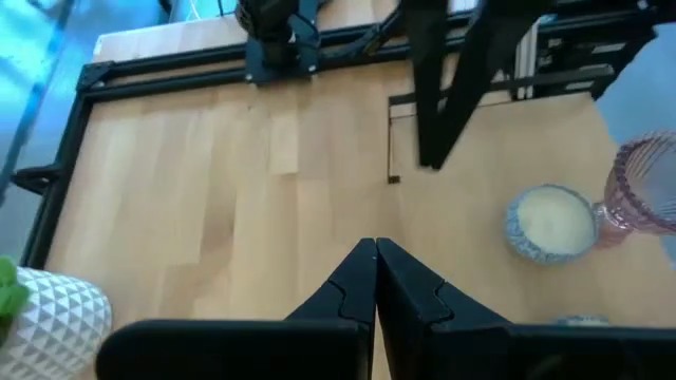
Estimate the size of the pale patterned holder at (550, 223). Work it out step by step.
True size: about 6.3 cm
Edge pixels: (551, 185), (551, 263)
Size in pixels = 263 - 185 = 78 px
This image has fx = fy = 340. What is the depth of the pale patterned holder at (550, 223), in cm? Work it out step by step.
Distance = focal length * true size / size in pixels = 340 * 6.3 / 78 = 27.5 cm
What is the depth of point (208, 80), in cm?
59.7
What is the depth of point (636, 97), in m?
1.343
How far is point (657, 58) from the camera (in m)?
1.410
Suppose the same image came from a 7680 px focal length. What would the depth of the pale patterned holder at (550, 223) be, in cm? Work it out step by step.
Distance = focal length * true size / size in pixels = 7680 * 6.3 / 78 = 620.3 cm
